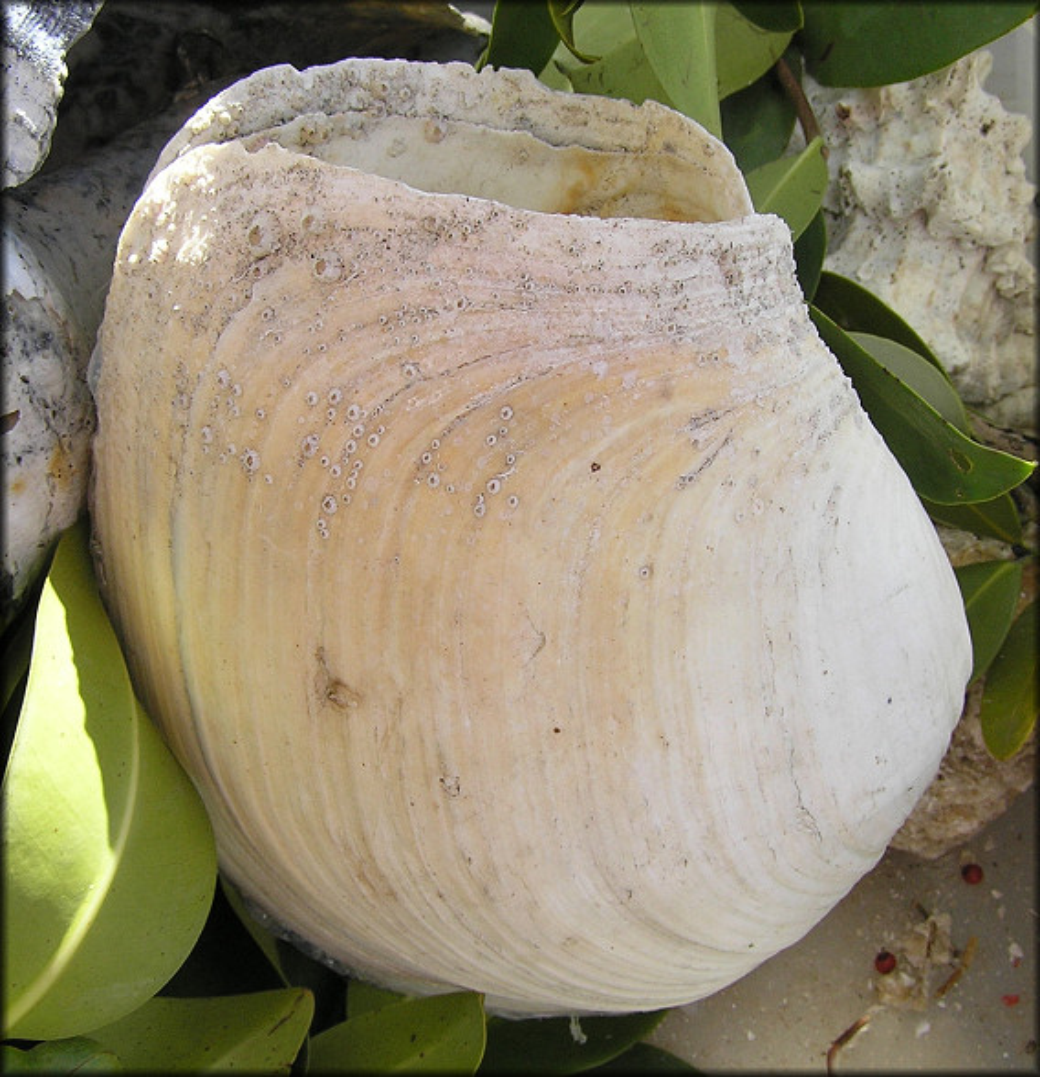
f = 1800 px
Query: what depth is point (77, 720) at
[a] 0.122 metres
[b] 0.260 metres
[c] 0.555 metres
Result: b
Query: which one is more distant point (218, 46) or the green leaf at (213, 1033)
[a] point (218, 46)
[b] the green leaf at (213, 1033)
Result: a
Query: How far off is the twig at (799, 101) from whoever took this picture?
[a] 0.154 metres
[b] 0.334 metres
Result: b
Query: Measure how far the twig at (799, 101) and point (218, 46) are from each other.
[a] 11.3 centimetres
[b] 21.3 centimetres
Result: a
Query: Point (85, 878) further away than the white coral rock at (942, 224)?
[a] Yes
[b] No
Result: b
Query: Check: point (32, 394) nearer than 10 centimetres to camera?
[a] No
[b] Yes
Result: a
